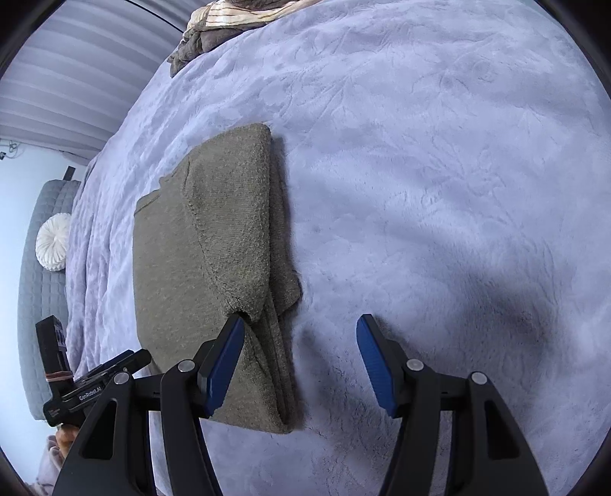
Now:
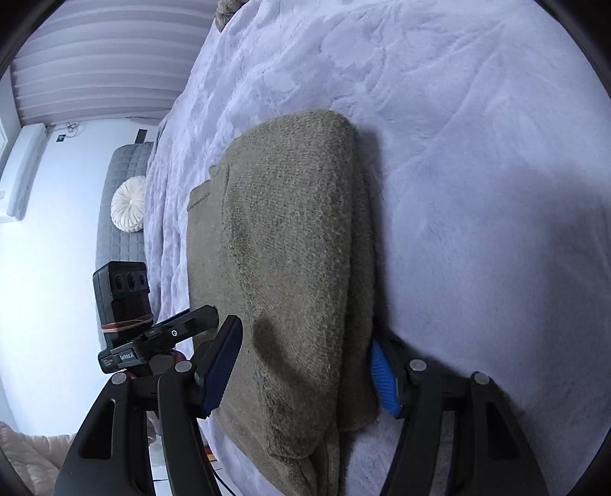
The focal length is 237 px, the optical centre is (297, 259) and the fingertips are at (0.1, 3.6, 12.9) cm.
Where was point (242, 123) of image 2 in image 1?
[196, 142]
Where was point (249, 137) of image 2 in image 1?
[208, 142]
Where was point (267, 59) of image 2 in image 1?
[219, 101]
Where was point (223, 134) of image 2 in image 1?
[176, 152]
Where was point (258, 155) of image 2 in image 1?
[216, 148]
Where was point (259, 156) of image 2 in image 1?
[216, 148]
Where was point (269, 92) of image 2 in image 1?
[221, 120]
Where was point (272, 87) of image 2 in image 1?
[224, 117]
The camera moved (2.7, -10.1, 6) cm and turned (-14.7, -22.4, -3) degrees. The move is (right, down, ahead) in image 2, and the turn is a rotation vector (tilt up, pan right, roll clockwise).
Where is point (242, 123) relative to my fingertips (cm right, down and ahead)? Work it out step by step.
In image 1: (196, 142)
Lens distortion: too large to triangulate
Depth by eye: about 18.5 cm
Right of the camera: about -5.0 cm
Down from the camera: about -12.3 cm
Offset = (right, down, depth) - fingertips = (-5.0, -12.3, 18.5) - (0.1, 3.6, 12.9) = (-5.1, -15.9, 5.6) cm
Between the fingers? no
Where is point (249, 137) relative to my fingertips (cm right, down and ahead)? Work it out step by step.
In image 1: (208, 142)
Lens distortion: too large to triangulate
Depth by eye: about 12.8 cm
Right of the camera: about -2.9 cm
Down from the camera: about -7.4 cm
Offset = (right, down, depth) - fingertips = (-2.9, -7.4, 12.8) - (0.1, 3.6, 12.9) = (-3.0, -11.0, -0.1) cm
Between the fingers? no
